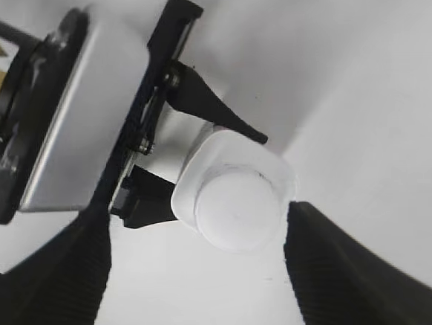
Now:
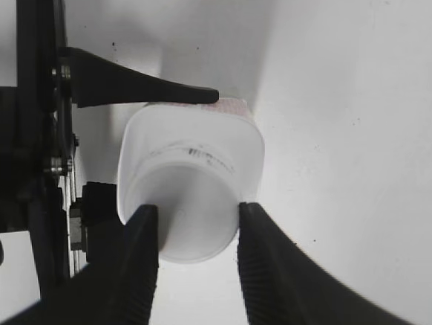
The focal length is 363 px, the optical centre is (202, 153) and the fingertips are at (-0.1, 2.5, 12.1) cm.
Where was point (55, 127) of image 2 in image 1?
[143, 115]
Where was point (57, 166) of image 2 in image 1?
[144, 146]
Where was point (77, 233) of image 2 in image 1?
[121, 202]
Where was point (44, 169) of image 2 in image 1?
[134, 144]
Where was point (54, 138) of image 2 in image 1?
[142, 124]
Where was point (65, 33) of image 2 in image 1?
[181, 51]
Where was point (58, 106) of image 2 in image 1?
[150, 101]
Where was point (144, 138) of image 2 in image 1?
[219, 152]
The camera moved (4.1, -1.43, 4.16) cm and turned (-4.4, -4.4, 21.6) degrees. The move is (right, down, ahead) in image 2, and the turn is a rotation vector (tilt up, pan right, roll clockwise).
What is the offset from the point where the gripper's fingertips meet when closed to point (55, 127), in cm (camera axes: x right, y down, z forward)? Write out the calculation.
Match in image 1: (143, 115)
Lens distortion: small
Corrected for the turn = (143, 115) rotated by (4.4, 4.4, -21.6) degrees = (155, 107)
Disparity in x = 155 − 55 = 100 px
Pixels from centre = 155 − 202 = -47 px
Depth = (focal length × move right − pixels from centre × move ahead) / disparity = (363 × 4.1 − (-47) × 4.16) / 100 = (1488.3 − (-195.52)) / 100 = 1683.82 / 100 = 16.8 cm
Right of the camera = (x − centre x) × depth / focal length = (55 − 202) × 16.8 / 363 = -6.8 cm
Down from the camera = (y − centre y) × depth / focal length = (127 − 153) × 16.8 / 363 = -1.2 cm
Offset = (right, down, depth) − fingertips = (-6.8, -1.2, 16.8) − (-0.1, 2.5, 12.1) = (-6.7, -3.7, 4.7) cm
Between the fingers? no
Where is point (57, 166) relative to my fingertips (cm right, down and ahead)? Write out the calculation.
Match in image 1: (144, 146)
Lens distortion: small
Corrected for the turn = (144, 146) rotated by (4.4, 4.4, -21.6) degrees = (168, 135)
Disparity in x = 168 − 57 = 111 px
Pixels from centre = 168 − 202 = -34 px
Depth = (focal length × move right − pixels from centre × move ahead) / disparity = (363 × 4.1 − (-34) × 4.16) / 111 = (1488.3 − (-141.44)) / 111 = 1629.74 / 111 = 14.7 cm
Right of the camera = (x − centre x) × depth / focal length = (57 − 202) × 14.7 / 363 = -5.9 cm
Down from the camera = (y − centre y) × depth / focal length = (166 − 153) × 14.7 / 363 = 0.5 cm
Offset = (right, down, depth) − fingertips = (-5.9, 0.5, 14.7) − (-0.1, 2.5, 12.1) = (-5.8, -2.0, 2.6) cm
Between the fingers? no
